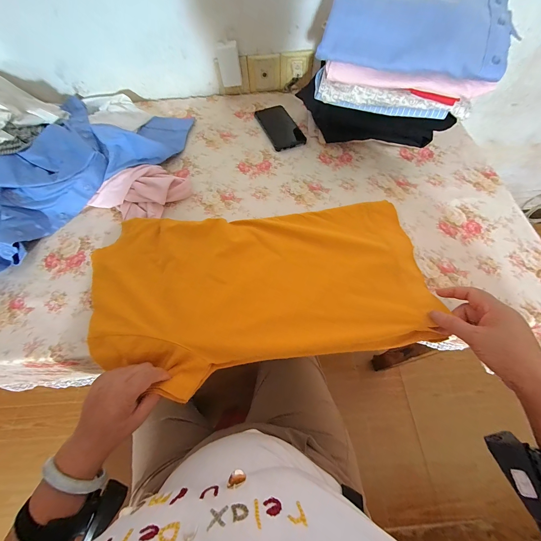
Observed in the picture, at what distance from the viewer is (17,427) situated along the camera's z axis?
105.7 centimetres

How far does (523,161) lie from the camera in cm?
105.6

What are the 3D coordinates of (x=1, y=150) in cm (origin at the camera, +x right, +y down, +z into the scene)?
(-53.2, -23.8, 49.3)

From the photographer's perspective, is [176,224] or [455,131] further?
[455,131]

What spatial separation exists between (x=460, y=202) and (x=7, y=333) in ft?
2.776

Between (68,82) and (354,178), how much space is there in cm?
78.6

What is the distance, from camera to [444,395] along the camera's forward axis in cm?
103.0

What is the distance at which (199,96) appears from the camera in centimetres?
70.7

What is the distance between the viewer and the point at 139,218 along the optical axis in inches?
18.83

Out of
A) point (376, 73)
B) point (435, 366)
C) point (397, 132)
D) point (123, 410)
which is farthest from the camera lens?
point (435, 366)

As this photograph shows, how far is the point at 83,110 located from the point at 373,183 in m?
0.754

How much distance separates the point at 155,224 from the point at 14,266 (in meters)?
0.259

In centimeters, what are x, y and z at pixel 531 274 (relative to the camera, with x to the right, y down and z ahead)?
(44.2, 0.6, 42.2)

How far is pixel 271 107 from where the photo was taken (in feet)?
2.185

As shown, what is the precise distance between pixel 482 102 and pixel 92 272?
1208 millimetres

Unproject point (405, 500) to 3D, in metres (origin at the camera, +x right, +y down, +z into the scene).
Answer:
(0.488, 0.830, 0.897)

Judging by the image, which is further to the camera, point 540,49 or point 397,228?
point 540,49

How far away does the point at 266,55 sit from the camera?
0.649 meters

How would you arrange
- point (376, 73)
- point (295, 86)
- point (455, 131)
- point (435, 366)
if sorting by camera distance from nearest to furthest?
point (376, 73) < point (455, 131) < point (295, 86) < point (435, 366)

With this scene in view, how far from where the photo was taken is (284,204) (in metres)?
0.508

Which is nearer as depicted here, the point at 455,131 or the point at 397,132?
the point at 397,132

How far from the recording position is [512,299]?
403mm

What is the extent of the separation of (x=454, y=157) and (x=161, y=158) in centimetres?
66.0
